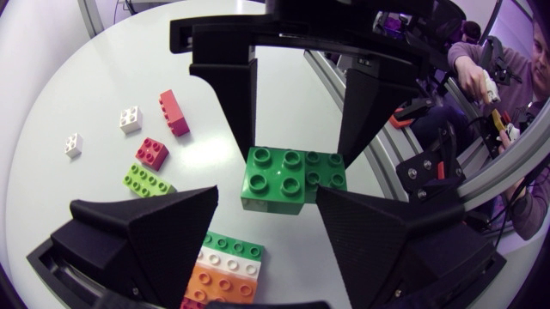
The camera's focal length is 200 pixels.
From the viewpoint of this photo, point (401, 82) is 8.7 centimetres away.
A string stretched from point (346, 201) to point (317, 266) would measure 13.9 centimetres.
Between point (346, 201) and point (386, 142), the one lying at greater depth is point (386, 142).
